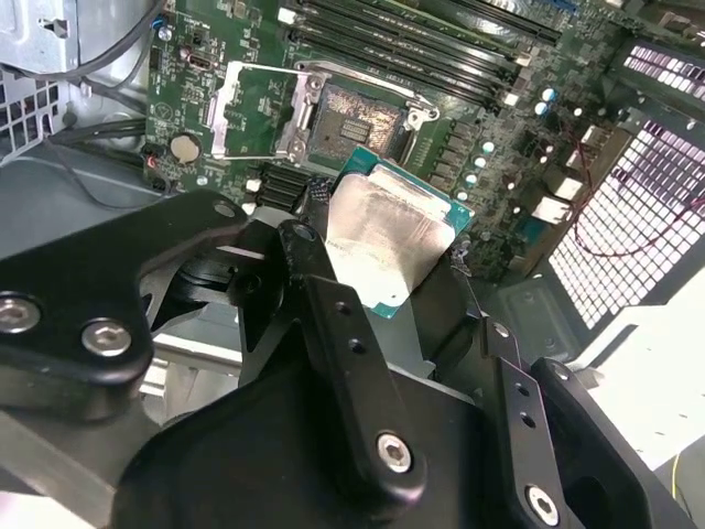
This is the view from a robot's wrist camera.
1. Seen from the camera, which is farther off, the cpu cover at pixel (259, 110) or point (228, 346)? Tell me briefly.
The cpu cover at pixel (259, 110), I'd say.
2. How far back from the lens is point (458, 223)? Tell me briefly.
Approximately 0.149 m.
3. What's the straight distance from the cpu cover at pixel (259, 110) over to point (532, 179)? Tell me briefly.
About 0.205 m apart.
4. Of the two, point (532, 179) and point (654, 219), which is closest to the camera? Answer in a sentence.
The nearer one is point (654, 219).
